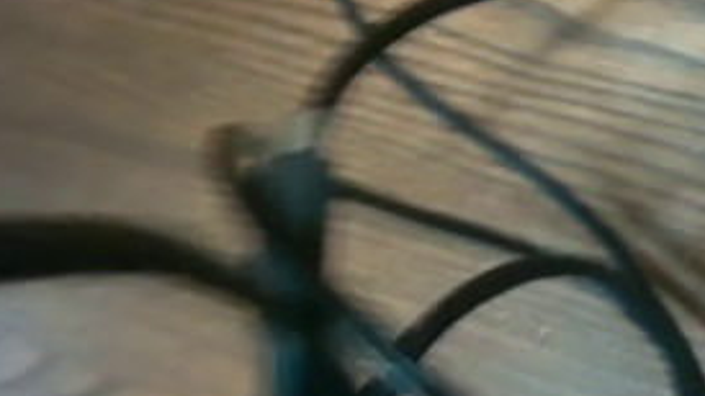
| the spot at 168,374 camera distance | 0.312 meters |
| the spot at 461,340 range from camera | 0.252 meters |
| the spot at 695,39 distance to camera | 0.211 meters |
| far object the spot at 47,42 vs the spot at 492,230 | the spot at 47,42 |
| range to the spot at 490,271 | 0.246 meters |
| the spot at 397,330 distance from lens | 0.263 meters |
